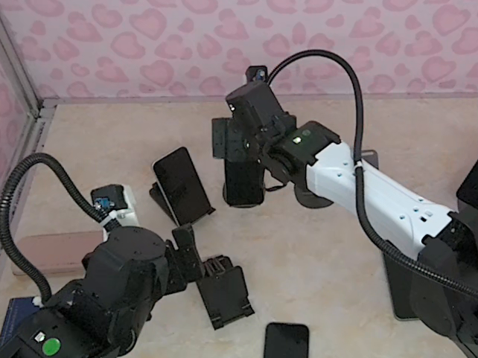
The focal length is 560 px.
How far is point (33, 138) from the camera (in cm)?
119.3
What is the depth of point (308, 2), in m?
1.08
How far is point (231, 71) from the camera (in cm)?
120.6
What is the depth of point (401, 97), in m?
1.25
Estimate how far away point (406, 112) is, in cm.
121.6
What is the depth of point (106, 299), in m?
0.52
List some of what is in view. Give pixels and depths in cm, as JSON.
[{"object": "black folding stand, front", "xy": [223, 307], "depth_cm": 89.5}]
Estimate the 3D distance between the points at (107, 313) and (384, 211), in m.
0.32
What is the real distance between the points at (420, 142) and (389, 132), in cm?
6.6
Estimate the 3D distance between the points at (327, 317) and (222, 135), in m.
0.34
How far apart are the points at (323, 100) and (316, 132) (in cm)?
52.0
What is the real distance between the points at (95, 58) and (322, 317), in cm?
70.0
